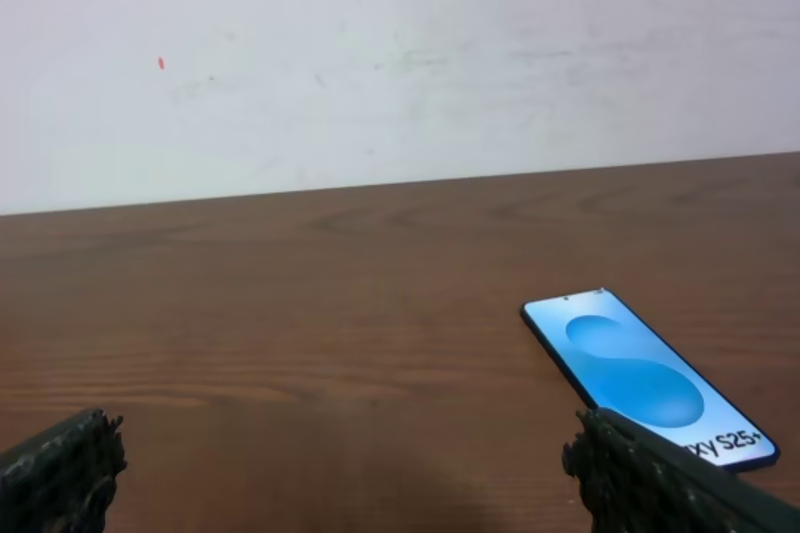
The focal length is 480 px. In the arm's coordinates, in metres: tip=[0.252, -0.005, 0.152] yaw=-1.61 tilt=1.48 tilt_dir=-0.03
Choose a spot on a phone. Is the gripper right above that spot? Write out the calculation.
Phone: at (628, 375)
Spot straight below the gripper: below the picture
Gap right in the picture ≈ 0.171 m
Gap up in the picture ≈ 0.159 m
Picture right, in the arm's axes = (cos(yaw), sin(yaw)) = (cos(-1.61), sin(-1.61)) = (-0.039, -0.999)
Picture up, in the arm's axes = (-sin(yaw), cos(yaw)) = (0.999, -0.039)
Move = gap right · picture right + gap up · picture up = 0.171 · (-0.039, -0.999) + 0.159 · (0.999, -0.039) = (0.152, -0.177) m
Goal = tip + move = (0.252, -0.005) + (0.152, -0.177) = (0.404, -0.182) m
Length of the move = √(0.152² + (-0.177)²) = 0.233 m
Lined up (within 0.02 m)? 0.233 ≥ 0.02, so no
